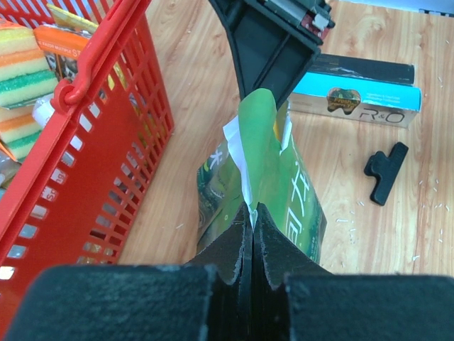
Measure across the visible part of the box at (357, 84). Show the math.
Physical span: about 9.0 cm
Endpoints: (352, 118), (361, 59)
Apparent span = sqrt((361 - 352)^2 + (118 - 59)^2) = 60 px
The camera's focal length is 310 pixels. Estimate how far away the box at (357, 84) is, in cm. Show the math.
Depth = focal length * physical span / apparent span = 310 * 9.0 / 60 = 46.5 cm
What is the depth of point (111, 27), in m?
0.243
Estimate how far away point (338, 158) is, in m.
0.457
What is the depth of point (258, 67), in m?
0.222
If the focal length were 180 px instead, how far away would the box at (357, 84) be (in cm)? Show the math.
Depth = focal length * physical span / apparent span = 180 * 9.0 / 60 = 27.0 cm
